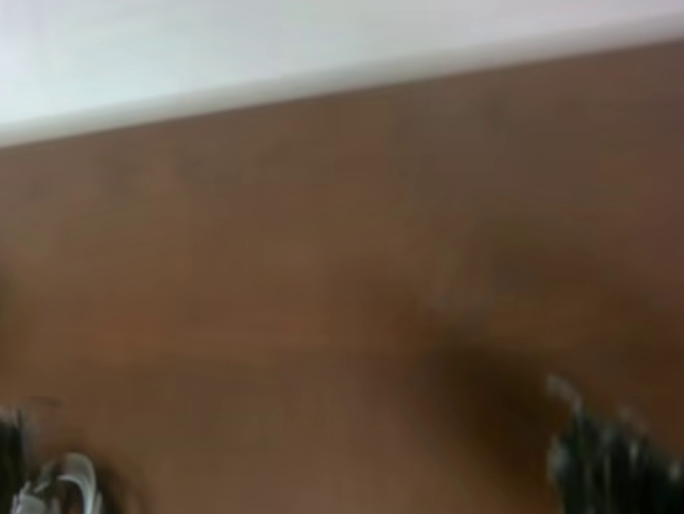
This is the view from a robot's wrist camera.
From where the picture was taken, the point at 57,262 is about 52.2cm away.
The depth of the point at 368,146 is 55.5cm.
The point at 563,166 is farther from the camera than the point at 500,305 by 7.6cm.
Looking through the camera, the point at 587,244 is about 44.6cm away.
